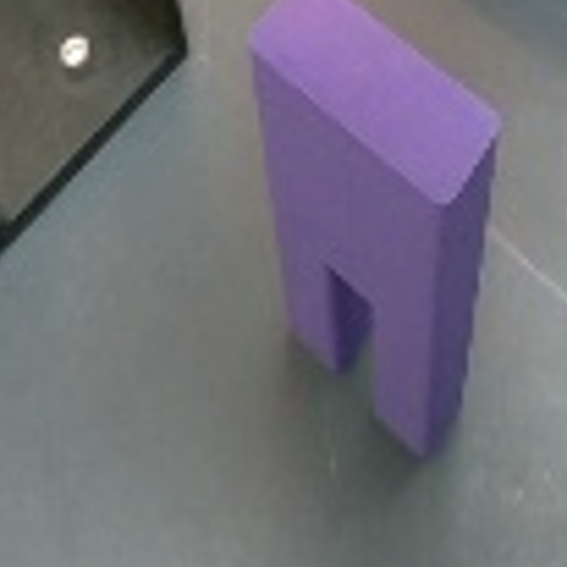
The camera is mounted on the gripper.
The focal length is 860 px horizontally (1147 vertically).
1. Could you work out the distance between the spot at (x=41, y=200) and the spot at (x=426, y=195)?
A. 6.5 inches B. 11.3 inches
A. 6.5 inches
2. How far does the camera sit from the spot at (x=371, y=459)?
A. 5.5 inches B. 9.8 inches
B. 9.8 inches
3. the depth at the spot at (x=90, y=366)?
A. 5.1 inches B. 21.8 inches C. 44.8 inches D. 10.6 inches
D. 10.6 inches
4. In this picture, how far from the camera is the spot at (x=41, y=200)?
A. 6.3 inches B. 3.5 inches C. 1.9 inches D. 11.4 inches
D. 11.4 inches
5. Which one is deeper in the image, the spot at (x=426, y=195) or the spot at (x=57, y=250)?
A. the spot at (x=57, y=250) B. the spot at (x=426, y=195)
A. the spot at (x=57, y=250)
6. Quick sanity check: the spot at (x=211, y=316) more than 20 inches out from the camera?
A. No B. Yes
A. No
7. So how far is the spot at (x=371, y=459) from the spot at (x=57, y=250)?
A. 8.9 inches B. 4.5 inches
B. 4.5 inches
8. Please report the distance between the lens and the spot at (x=283, y=316).
A. 10.5 inches B. 22.1 inches
A. 10.5 inches
